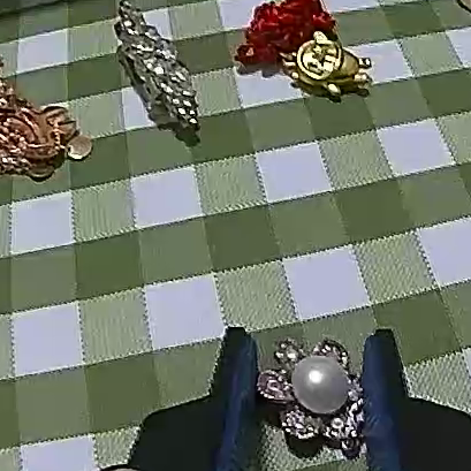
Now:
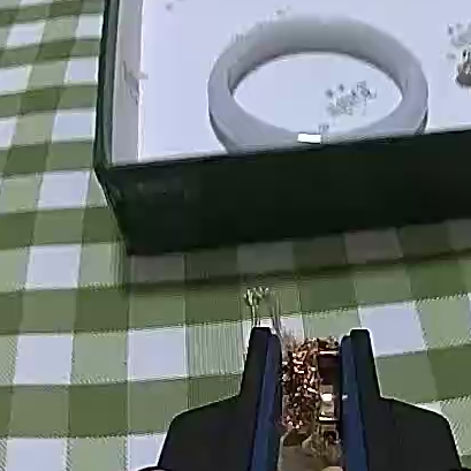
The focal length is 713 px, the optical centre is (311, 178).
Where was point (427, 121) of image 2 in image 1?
out of view
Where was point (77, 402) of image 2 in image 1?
out of view
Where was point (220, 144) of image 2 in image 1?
out of view
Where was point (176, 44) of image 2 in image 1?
out of view
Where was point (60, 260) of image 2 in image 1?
out of view
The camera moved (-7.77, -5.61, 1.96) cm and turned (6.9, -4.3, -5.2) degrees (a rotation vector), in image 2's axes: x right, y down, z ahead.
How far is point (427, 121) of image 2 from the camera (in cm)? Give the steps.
Same point in image 1: out of view, so can't triangulate
Depth ~ 22.5 cm
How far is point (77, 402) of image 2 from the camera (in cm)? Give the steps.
Same point in image 1: out of view, so can't triangulate
Depth ~ 15.8 cm
